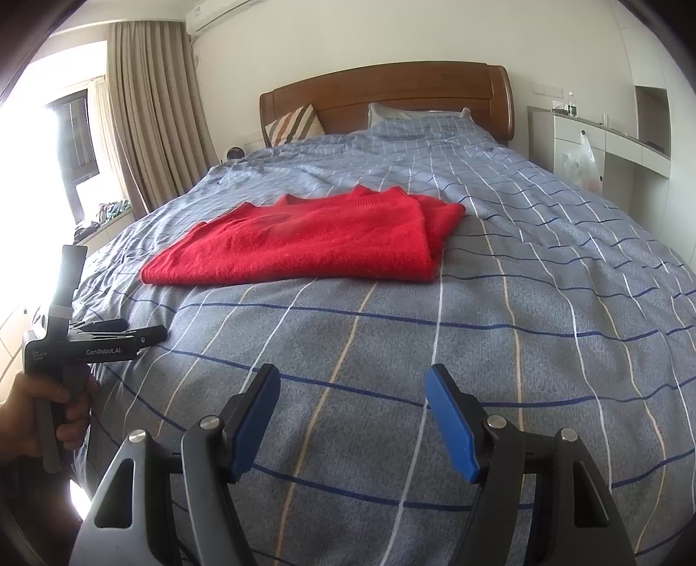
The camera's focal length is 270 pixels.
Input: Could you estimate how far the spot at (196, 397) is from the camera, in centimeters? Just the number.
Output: 13.5
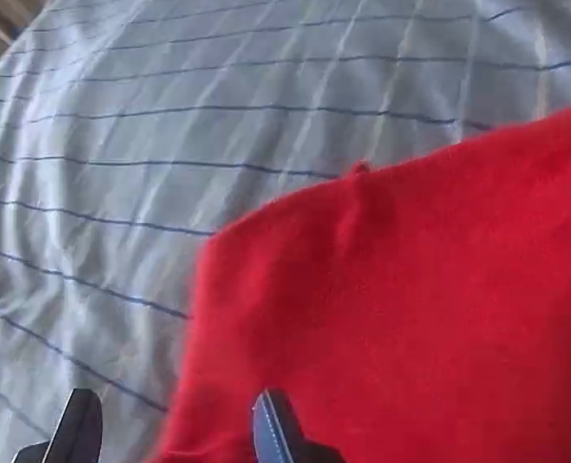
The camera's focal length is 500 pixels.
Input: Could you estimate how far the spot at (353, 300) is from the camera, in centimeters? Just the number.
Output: 21.1
